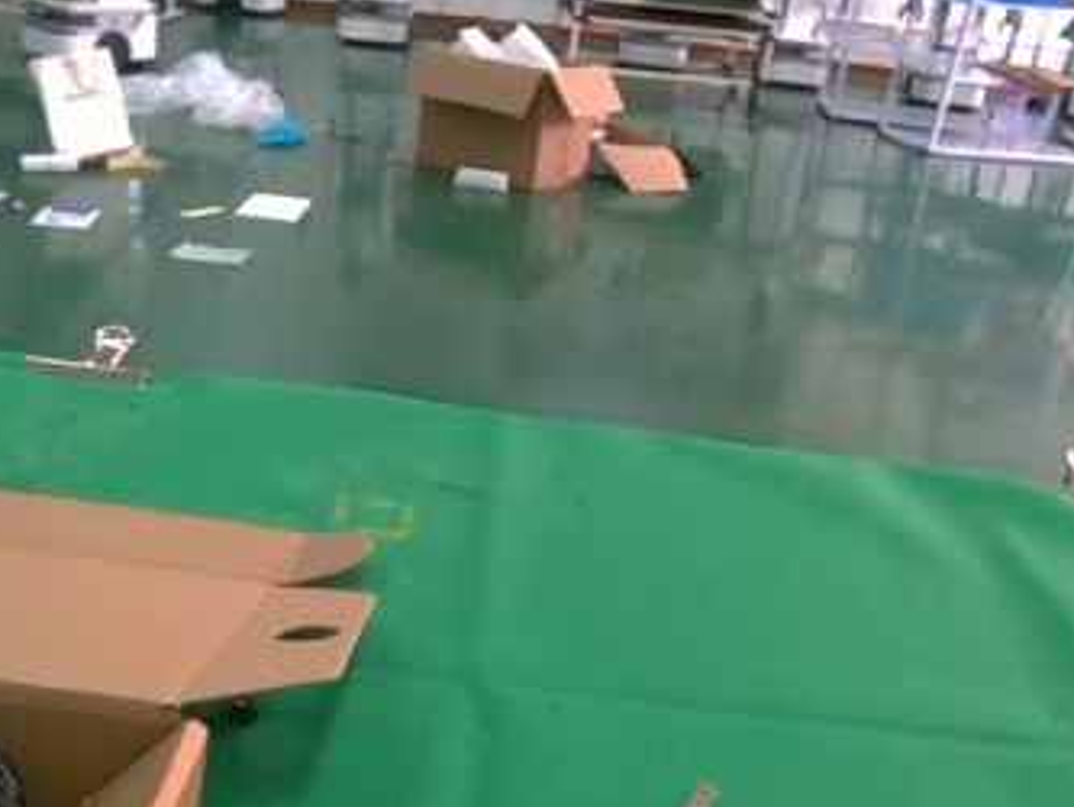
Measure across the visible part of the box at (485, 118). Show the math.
Actual size ≈ 57.1 cm
Edge pixels: (421, 111), (594, 132)
Size in the image = √((594 − 421)² + (132 − 111)²) = 174 px
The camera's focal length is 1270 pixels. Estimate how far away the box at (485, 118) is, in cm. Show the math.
Depth = focal length × actual size ÷ size in the image = 1270 × 57.1 ÷ 174 = 416.8 cm
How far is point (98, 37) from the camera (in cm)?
503.1
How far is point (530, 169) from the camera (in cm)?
404.1
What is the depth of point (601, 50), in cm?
566.4
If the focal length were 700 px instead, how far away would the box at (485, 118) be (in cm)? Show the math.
Depth = focal length × actual size ÷ size in the image = 700 × 57.1 ÷ 174 = 229.7 cm
